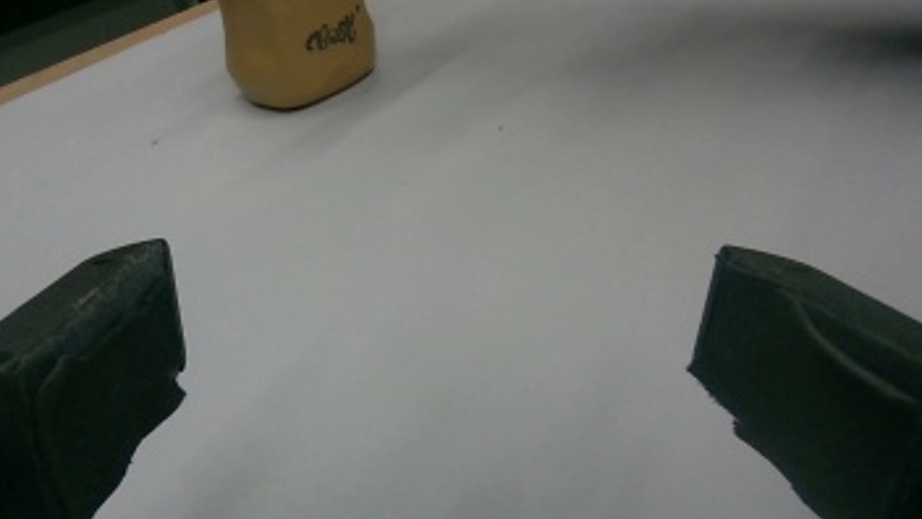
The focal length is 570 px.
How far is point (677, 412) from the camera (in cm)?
15.4
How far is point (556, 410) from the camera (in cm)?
15.9
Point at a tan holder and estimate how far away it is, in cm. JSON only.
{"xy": [294, 38], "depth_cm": 28.2}
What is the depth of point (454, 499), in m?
0.143
